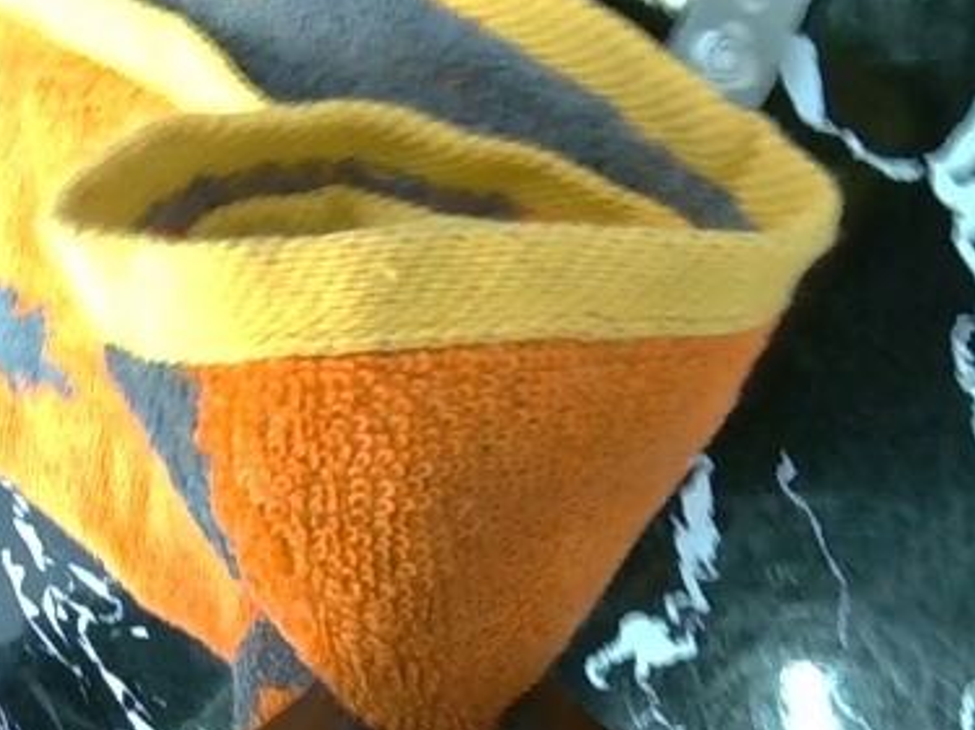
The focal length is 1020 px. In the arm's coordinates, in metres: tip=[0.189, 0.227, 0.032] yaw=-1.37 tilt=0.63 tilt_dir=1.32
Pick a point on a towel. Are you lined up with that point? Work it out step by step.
Towel: pixel (341, 268)
Going straight down, the gripper lands at: (512, 559)
Error right in the picture ≈ 0.011 m (measured in the arm's xy plane; from this camera angle, the point appears left of the landing spot)
Error up in the picture ≈ 0.069 m
Picture right, in the arm's axes = (cos(yaw), sin(yaw)) = (cos(-1.37), sin(-1.37)) = (0.199, -0.980)
Picture up, in the arm's axes = (-sin(yaw), cos(yaw)) = (0.980, 0.199)
Move = error right × picture right + error up × picture up = 0.011 × (0.199, -0.980) + 0.069 × (0.980, 0.199) = (0.070, 0.003) m
Goal = tip + move = (0.189, 0.227) + (0.070, 0.003) = (0.259, 0.230) m
Length of the move = √(0.070² + 0.003²) = 0.070 m
Lined up (within 0.02 m)? 0.070 ≥ 0.02, so no
